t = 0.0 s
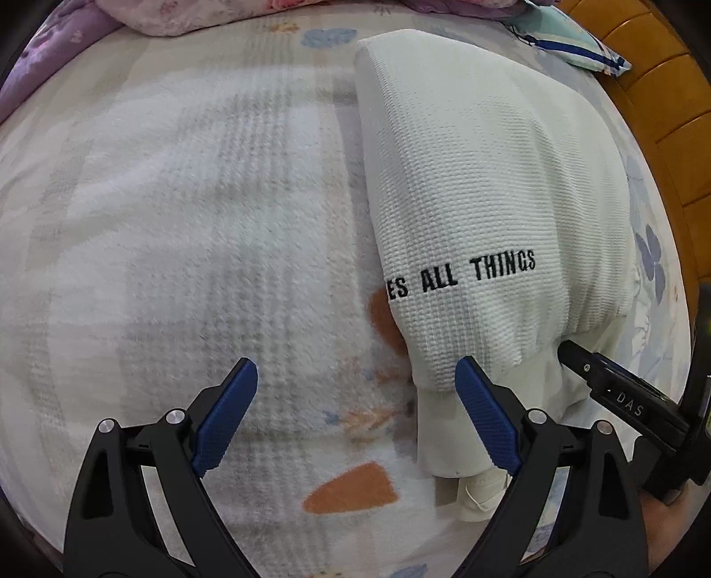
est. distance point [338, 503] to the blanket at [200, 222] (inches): 8
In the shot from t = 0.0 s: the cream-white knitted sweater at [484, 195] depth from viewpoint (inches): 4
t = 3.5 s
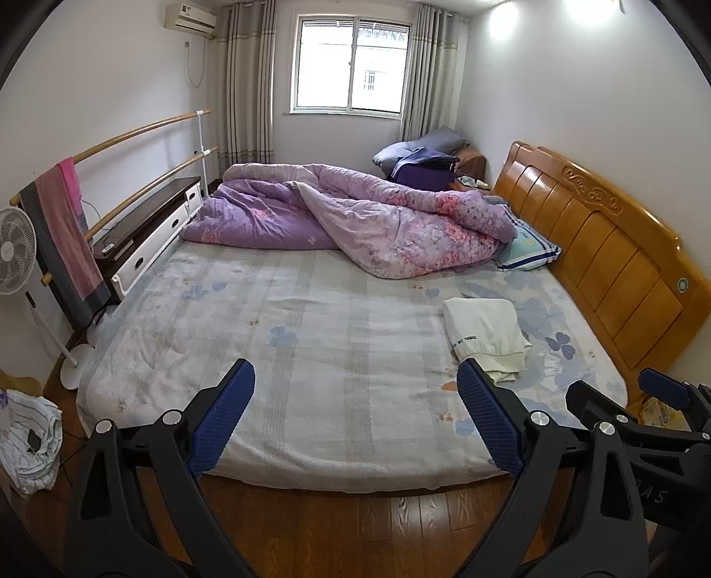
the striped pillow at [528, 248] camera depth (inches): 48
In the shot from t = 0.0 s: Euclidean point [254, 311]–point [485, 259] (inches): 5
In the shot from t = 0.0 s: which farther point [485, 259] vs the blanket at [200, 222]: blanket at [200, 222]
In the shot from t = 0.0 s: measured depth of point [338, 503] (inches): 5
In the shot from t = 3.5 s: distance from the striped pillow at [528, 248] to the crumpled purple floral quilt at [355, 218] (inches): 36
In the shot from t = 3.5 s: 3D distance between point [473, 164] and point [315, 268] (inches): 82
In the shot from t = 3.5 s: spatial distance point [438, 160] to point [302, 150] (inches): 69
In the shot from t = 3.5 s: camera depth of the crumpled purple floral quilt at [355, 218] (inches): 46
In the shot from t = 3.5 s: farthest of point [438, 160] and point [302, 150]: point [302, 150]
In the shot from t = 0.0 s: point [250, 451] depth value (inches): 5
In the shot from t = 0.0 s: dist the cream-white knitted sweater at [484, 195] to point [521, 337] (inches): 3
